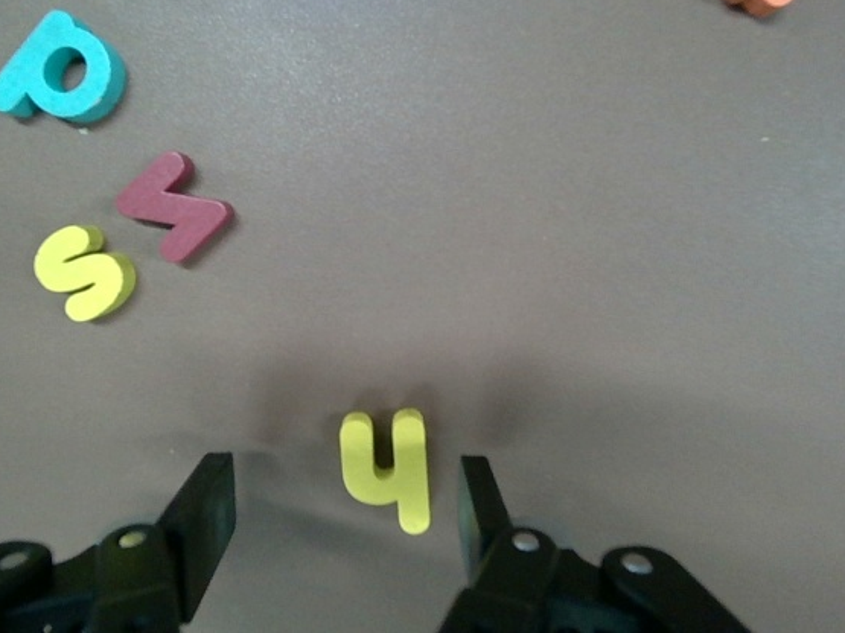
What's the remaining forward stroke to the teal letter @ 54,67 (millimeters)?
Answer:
6 mm
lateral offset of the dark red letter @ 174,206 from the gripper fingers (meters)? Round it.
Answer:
left: 0.05 m
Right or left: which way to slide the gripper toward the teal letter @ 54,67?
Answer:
left
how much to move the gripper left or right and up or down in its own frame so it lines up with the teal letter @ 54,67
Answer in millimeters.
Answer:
left: 78 mm, then up: 114 mm
